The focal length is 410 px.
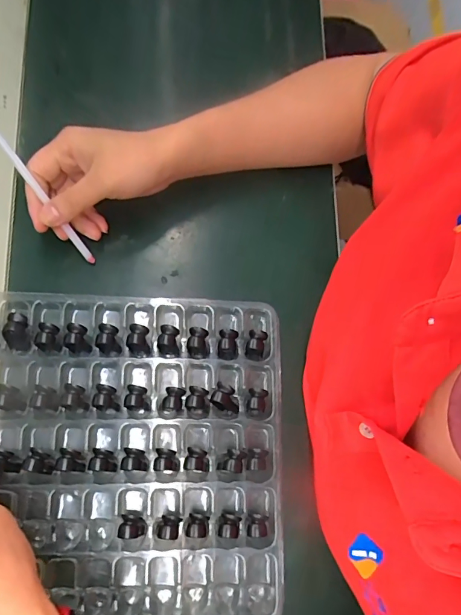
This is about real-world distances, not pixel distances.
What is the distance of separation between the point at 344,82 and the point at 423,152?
0.486 feet

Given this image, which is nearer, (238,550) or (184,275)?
(238,550)

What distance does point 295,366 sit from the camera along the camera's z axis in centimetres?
38.4

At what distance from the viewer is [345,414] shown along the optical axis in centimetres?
27.5

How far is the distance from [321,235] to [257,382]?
6.47 inches

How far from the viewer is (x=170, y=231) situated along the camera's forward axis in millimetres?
395

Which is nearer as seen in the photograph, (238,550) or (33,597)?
(33,597)

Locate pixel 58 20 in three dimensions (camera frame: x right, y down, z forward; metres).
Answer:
(-0.184, -0.298, 0.493)

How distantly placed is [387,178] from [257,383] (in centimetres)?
18.0

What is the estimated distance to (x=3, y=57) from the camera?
17.47 inches

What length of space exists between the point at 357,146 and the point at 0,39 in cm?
36.8

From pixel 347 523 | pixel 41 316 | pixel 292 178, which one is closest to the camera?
pixel 347 523

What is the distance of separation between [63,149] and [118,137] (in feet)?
0.143

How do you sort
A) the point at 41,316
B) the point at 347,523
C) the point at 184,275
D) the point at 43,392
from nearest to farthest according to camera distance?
the point at 347,523 < the point at 43,392 < the point at 41,316 < the point at 184,275

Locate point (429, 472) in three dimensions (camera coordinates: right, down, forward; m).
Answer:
(0.101, 0.085, 0.197)

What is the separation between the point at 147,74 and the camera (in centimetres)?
55.4

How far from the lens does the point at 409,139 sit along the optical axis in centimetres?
29.8

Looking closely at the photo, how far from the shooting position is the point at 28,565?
0.218 metres

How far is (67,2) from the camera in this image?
19.89 inches

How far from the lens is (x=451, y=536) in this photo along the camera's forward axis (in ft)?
0.568

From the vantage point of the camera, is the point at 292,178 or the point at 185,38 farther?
the point at 185,38

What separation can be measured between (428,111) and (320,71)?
0.139 m

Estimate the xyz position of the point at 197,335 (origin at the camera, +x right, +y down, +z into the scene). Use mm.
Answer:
(-27, 25, 333)
